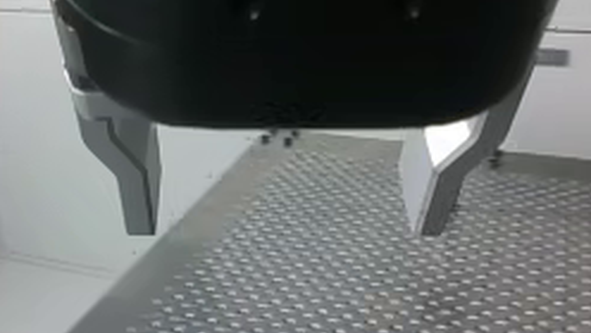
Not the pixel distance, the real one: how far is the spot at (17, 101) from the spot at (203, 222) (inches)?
44.6 inches
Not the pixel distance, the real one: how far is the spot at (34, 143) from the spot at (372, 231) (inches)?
49.3 inches
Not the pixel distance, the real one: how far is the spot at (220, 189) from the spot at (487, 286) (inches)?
12.0 inches
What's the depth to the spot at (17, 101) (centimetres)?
167.8 centimetres
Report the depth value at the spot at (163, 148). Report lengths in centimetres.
160.3 centimetres
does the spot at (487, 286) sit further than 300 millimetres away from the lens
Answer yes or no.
Yes
